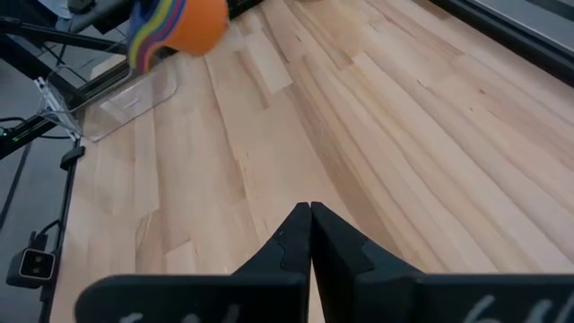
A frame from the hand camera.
Determine whether point (81, 212) is positioned at a distance of less than 40 inches from the camera. Answer: Yes.
Point (493, 97) closer than 23 inches to the lens? Answer: Yes.
Point (314, 95) closer than 37 inches to the lens? Answer: Yes.
Let me know the depth of point (73, 290). Measure in inches. Tell me briefly. Answer: Estimated at 16.9 inches.
Determine whether point (412, 34) is located at a distance greater than 8.2 inches from the camera. Answer: Yes.
